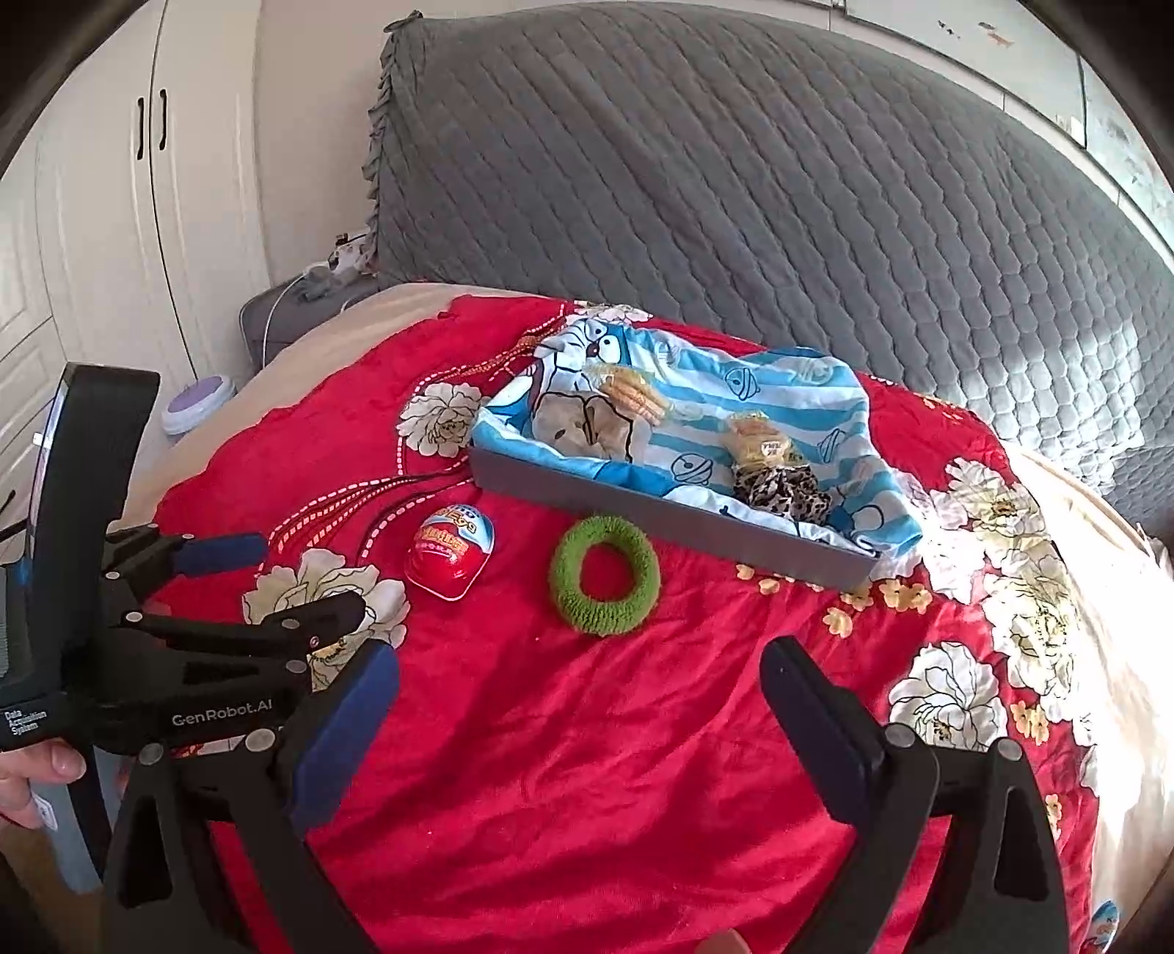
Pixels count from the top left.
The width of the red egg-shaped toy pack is 4.6 cm.
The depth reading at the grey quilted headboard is 46.9 cm.
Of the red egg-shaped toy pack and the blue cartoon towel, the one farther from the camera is the blue cartoon towel.
